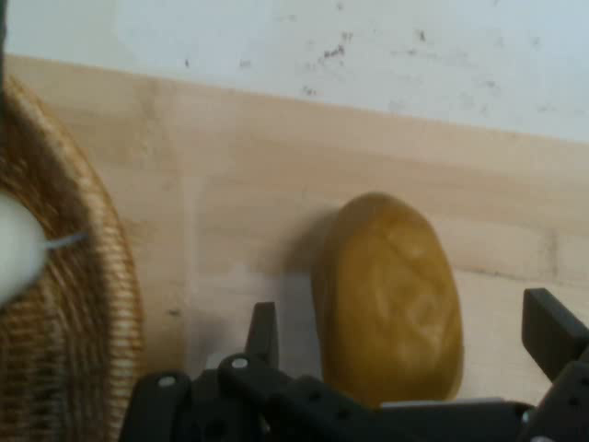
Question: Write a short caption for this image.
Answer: A gripper reaches toward a potato-like object beside a woven basket.

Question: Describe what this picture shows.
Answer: A brownish-yellow, potato-like object sits on a light wooden surface between the black jaws of a gripper, with part of a wicker basket holding a white object on the left.

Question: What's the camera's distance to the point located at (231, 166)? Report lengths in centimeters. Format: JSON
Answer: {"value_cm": 25.7}

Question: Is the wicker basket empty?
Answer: No, there is a white object in it.

